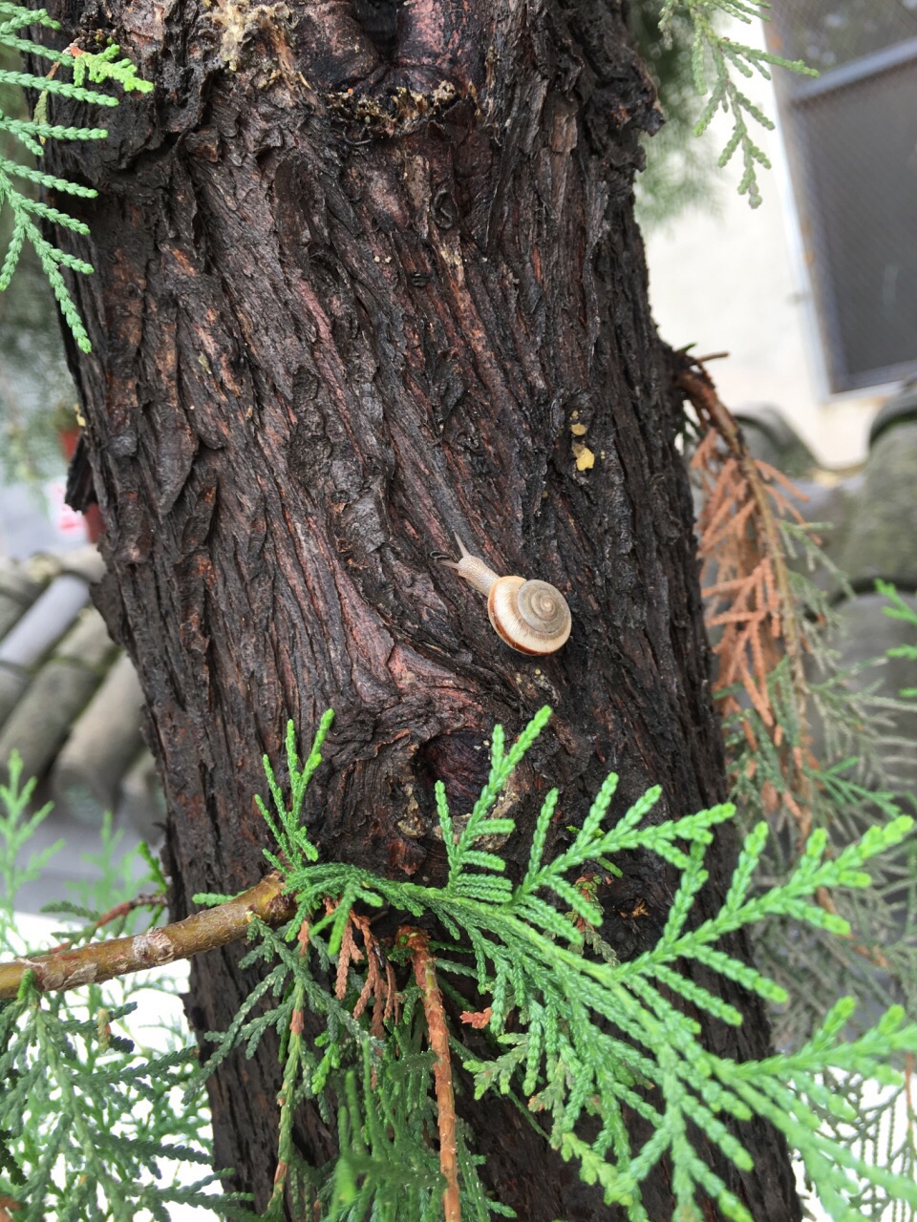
How far does the dried brown foliage seen at (x=747, y=583) lie from the point of view of this shot, in centimetres? Answer in a sentence. The depth is 28.6 cm.
Is point (x=595, y=715) less than 41 cm from the camera? Reply YES or NO. YES
how far is it point (x=595, y=715) to the dried brown foliage seen at (x=747, y=583)
(Unit: centimetres) Answer in a sentence. I'd say 8.1 cm.
Estimate the real-world distance between point (x=401, y=600) and point (x=617, y=701). (Unit: centimetres) Tell me briefly. About 3.8 cm, straight-line.
